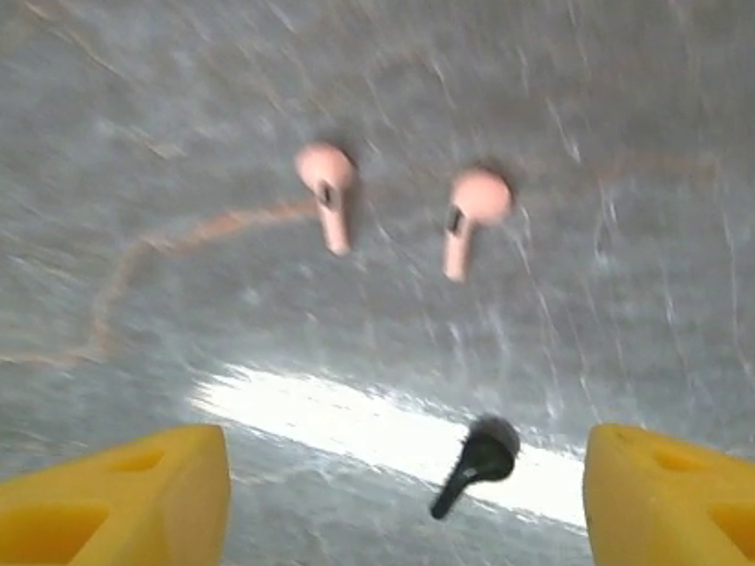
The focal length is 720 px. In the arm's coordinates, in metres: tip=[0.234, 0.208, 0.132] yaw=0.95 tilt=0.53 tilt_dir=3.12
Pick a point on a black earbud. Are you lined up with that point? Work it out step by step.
Black earbud: pixel (471, 464)
Going straight down, the gripper lands at: (534, 297)
Offset right in the picture: about -0.016 m
Offset up in the picture: about -0.048 m
Picture right, in the arm's axes = (cos(yaw), sin(yaw)) = (cos(0.95), sin(0.95)) = (0.582, 0.813)
Picture up, in the arm's axes = (-sin(yaw), cos(yaw)) = (-0.813, 0.582)
Move = offset right * picture right + offset up * picture up = -0.016 * (0.582, 0.813) + (-0.048) * (-0.813, 0.582) = (0.030, -0.041) m
Goal = tip + move = (0.234, 0.208) + (0.030, -0.041) = (0.264, 0.167) m
Distance to move = sqrt(0.030^2 + (-0.041)^2) = 0.051 m
Lined up (within 0.02 m)? 0.051 >= 0.02, so no
